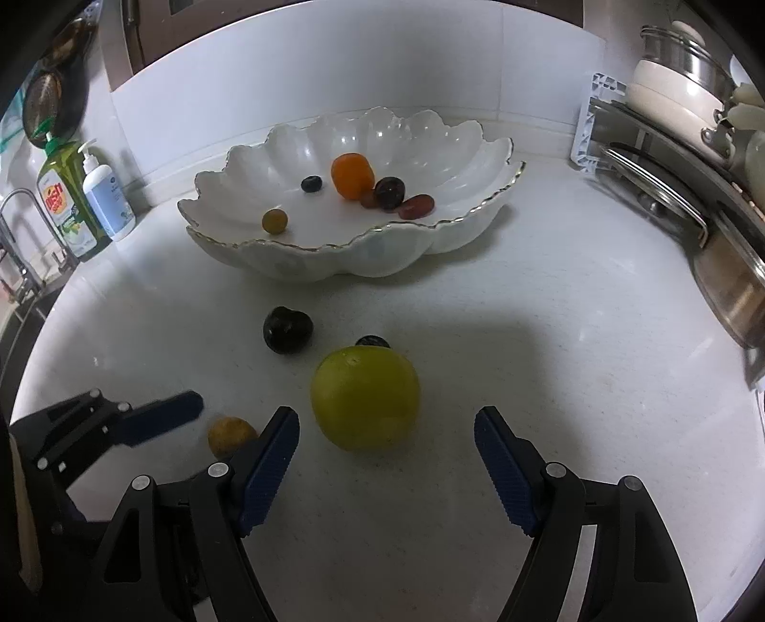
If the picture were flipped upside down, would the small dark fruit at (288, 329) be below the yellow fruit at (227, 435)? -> yes
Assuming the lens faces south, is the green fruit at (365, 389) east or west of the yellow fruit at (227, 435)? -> west
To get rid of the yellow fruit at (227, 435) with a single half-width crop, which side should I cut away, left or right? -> left
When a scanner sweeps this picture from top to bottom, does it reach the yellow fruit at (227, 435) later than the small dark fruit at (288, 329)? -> yes
